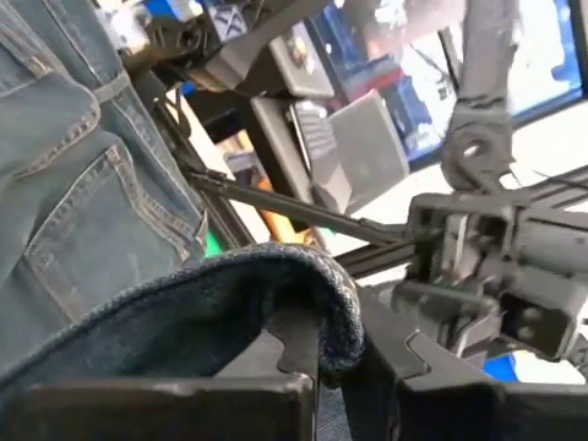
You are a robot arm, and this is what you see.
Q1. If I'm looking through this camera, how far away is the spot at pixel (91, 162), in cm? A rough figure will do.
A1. 35

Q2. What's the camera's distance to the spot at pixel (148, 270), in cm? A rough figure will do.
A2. 38

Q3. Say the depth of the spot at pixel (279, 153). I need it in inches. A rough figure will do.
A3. 33

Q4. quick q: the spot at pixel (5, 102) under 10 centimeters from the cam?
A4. No

